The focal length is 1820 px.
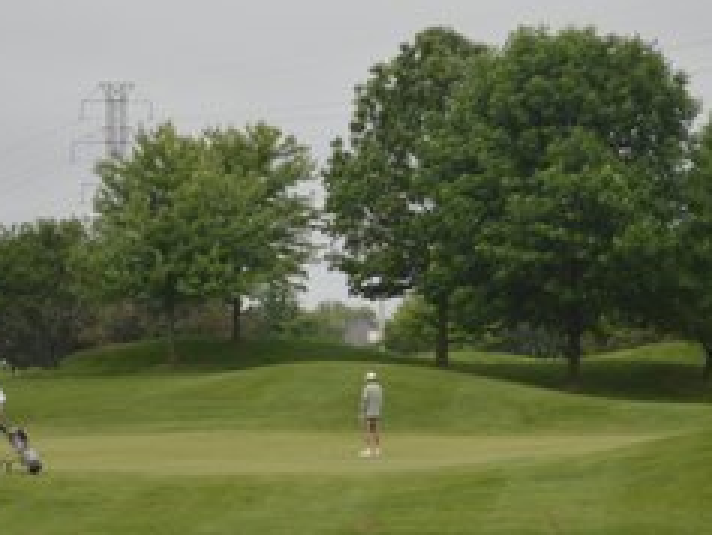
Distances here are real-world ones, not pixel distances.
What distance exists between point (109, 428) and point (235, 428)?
531 cm

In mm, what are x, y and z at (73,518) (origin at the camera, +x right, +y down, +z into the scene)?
(-4192, 3725, 26850)

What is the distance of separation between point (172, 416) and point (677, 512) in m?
35.1

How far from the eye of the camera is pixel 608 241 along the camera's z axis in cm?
6966

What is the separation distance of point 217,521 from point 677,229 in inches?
1804

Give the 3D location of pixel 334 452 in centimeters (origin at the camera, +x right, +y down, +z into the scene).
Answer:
(-46, 408, 3998)

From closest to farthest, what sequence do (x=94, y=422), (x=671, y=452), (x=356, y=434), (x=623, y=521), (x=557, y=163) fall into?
(x=623, y=521) → (x=671, y=452) → (x=356, y=434) → (x=94, y=422) → (x=557, y=163)

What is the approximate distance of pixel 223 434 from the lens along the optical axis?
163 ft

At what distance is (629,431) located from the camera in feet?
166

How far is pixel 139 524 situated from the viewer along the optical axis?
26099 millimetres

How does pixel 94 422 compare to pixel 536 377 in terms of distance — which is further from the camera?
pixel 536 377

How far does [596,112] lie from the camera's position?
72919mm

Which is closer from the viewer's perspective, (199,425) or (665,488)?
(665,488)

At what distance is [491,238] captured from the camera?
236 feet

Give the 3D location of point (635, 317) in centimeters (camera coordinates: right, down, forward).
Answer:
(1140, 203, 7427)

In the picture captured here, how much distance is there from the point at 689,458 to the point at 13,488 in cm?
1089

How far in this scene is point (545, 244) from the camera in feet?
230

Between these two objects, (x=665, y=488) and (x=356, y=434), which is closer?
(x=665, y=488)

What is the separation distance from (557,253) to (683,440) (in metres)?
39.6

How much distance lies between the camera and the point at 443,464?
3448cm

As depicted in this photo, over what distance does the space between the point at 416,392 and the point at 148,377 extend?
1762 centimetres

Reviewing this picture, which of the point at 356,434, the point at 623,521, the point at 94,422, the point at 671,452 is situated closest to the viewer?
the point at 623,521

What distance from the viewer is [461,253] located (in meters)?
73.8
